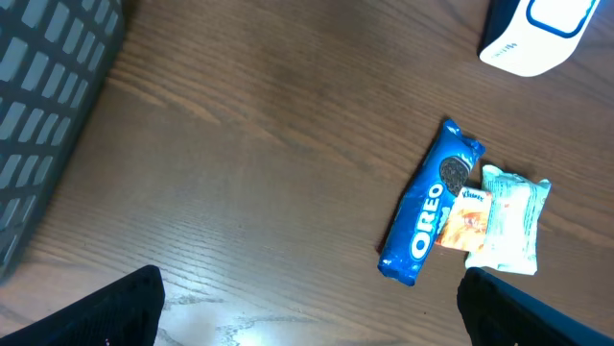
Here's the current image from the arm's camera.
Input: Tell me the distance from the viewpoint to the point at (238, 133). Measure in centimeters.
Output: 34.8 centimeters
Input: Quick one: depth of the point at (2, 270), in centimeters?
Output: 28.1 centimeters
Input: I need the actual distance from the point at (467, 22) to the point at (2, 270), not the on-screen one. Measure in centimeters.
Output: 57.2 centimeters
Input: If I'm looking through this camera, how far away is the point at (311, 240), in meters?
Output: 0.359 meters
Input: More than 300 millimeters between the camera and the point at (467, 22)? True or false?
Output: true
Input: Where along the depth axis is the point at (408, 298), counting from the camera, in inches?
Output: 14.8 inches
